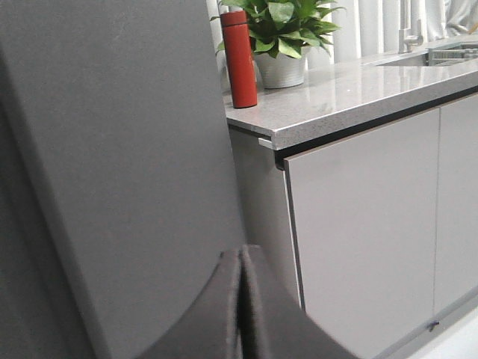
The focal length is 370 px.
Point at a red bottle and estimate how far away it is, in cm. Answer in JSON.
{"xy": [248, 90], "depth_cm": 102.8}
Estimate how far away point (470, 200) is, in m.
1.18
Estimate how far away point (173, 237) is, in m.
0.69
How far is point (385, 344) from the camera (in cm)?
116.2
